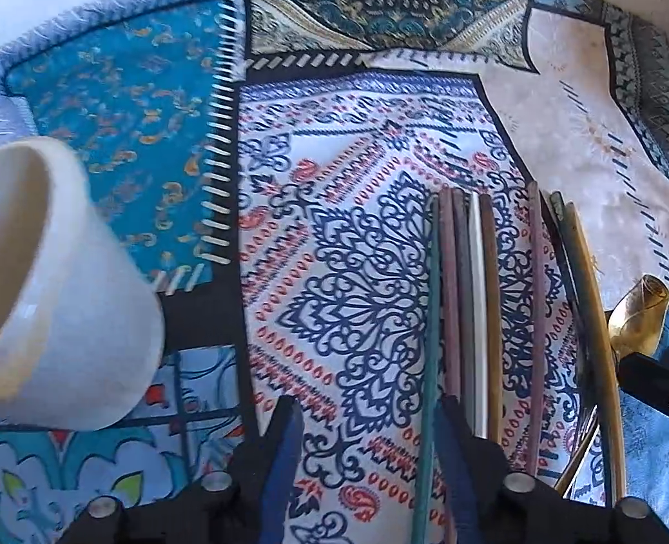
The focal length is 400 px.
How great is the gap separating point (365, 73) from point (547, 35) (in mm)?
198

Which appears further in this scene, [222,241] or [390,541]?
[222,241]

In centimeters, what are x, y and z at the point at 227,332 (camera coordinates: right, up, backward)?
(-4.7, -2.6, -16.8)

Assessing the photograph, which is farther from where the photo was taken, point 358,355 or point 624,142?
point 624,142

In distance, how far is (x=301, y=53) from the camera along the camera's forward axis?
0.851ft

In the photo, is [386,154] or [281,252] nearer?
[281,252]

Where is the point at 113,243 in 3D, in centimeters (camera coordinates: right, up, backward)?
(-7.9, 1.2, -12.7)

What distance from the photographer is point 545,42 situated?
11.24 inches

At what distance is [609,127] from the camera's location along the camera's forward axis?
26.4 centimetres

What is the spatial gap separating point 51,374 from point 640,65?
47.2 cm

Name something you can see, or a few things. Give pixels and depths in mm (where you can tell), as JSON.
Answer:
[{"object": "cup", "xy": [26, 286]}, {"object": "teal stick", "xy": [425, 450]}, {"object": "cloth", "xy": [361, 292], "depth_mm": 181}]

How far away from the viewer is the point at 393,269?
187 mm

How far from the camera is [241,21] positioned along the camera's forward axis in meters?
0.268

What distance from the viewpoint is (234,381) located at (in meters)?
0.159

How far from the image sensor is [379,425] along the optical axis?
0.155 metres

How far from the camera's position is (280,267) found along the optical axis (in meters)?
0.183

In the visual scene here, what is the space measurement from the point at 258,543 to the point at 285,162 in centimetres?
18.8

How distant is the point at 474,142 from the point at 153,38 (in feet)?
0.864
